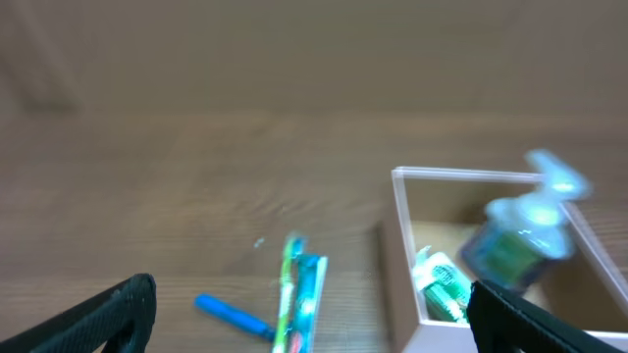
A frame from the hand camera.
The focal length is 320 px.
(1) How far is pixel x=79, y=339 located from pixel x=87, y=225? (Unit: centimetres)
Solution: 46.4 centimetres
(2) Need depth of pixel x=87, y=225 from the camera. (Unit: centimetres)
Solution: 44.1 centimetres
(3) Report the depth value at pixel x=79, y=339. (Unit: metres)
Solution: 0.065 metres
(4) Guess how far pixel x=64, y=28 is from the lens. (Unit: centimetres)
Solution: 53.4 centimetres
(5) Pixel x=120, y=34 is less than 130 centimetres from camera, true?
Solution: yes
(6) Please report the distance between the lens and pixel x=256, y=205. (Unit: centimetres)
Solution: 47.4 centimetres
